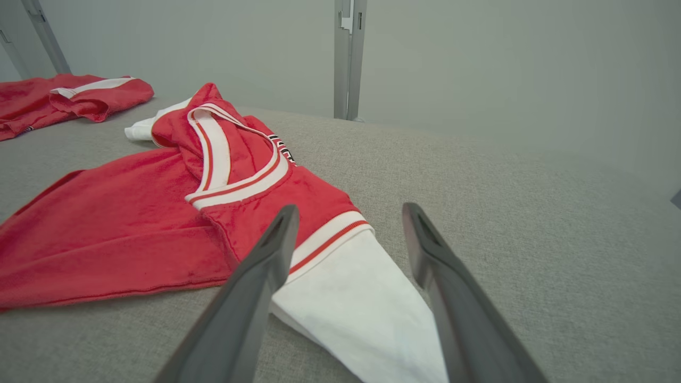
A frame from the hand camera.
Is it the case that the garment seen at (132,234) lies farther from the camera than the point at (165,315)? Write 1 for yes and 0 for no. 1
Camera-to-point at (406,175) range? 29.5 centimetres
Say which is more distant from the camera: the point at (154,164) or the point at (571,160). The point at (571,160)
